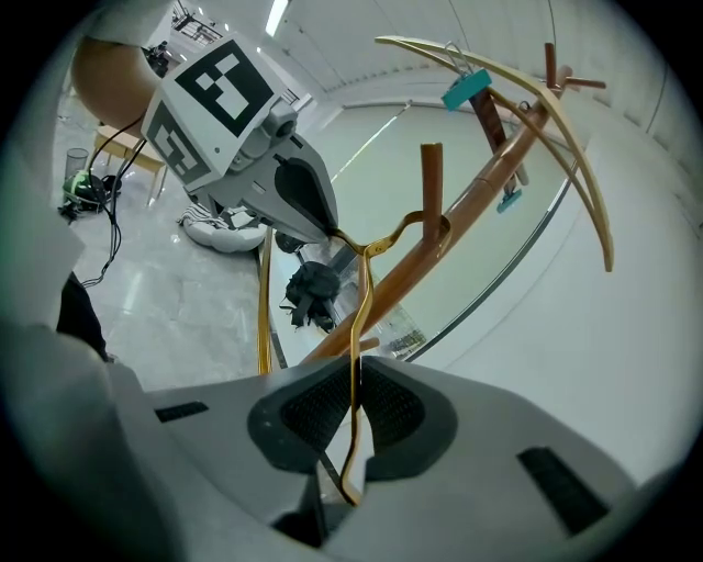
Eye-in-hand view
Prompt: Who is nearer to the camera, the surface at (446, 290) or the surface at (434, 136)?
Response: the surface at (446, 290)

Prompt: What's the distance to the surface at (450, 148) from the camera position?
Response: 977 mm

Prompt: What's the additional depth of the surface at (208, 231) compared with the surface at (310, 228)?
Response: 1114 mm

